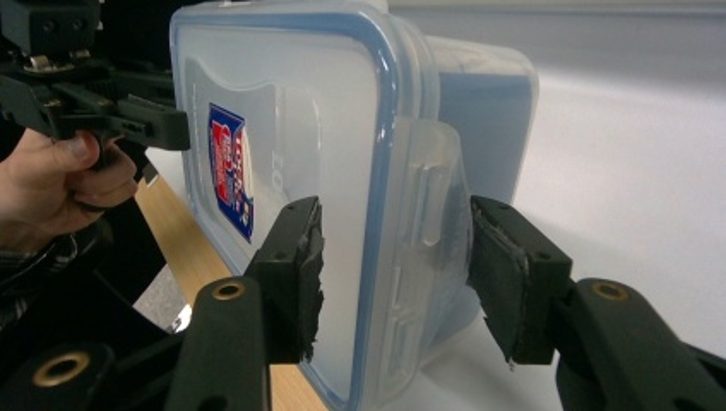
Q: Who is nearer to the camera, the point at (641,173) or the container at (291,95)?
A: Should be the container at (291,95).
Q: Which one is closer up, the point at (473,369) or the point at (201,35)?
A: It looks like the point at (473,369) is nearer.
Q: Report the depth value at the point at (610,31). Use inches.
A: Maybe 7.7 inches.
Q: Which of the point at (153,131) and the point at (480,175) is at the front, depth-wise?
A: The point at (480,175), I think.
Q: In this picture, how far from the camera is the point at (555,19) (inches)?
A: 8.6 inches from the camera.
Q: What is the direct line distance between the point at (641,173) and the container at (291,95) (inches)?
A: approx 5.8 inches
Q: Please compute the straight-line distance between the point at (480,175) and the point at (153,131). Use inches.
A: 7.2 inches or so.
